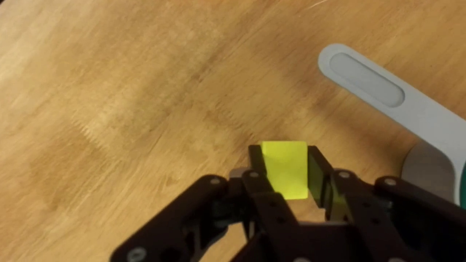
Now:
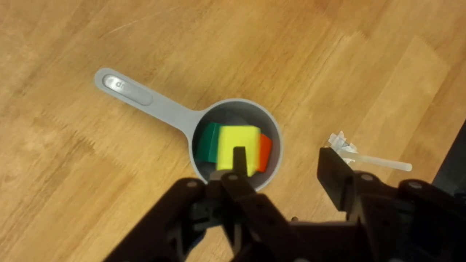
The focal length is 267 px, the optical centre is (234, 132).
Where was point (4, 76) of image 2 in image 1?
[184, 57]
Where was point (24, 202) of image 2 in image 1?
hidden
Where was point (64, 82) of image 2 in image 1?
[246, 68]
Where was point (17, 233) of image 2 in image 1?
hidden
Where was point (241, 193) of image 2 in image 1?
on the gripper
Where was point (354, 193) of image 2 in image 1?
on the gripper
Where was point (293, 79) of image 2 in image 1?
out of view
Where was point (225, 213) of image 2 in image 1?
on the gripper
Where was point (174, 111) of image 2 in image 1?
[438, 120]
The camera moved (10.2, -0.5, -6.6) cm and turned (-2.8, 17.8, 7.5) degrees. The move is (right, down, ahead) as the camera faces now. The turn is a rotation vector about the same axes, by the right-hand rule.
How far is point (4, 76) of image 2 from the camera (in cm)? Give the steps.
In image 1: (184, 57)
Lens distortion: small
Without the rotation = (184, 57) rotated by (2.8, -17.8, -7.5) degrees = (76, 46)
Shift in x = 76 - 4 = 72 px
Pixels from centre = 76 - 234 = -158 px
Depth = (focal length · move right - pixels from centre · move ahead) / shift = (267 · 10.2 - (-158) · (-6.6)) / 72 = (2723.4 - 1042.8) / 72 = 1680.6 / 72 = 23.3 cm
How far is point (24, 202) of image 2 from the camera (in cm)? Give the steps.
In image 1: hidden, so can't triangulate
Depth ≈ 24.0 cm
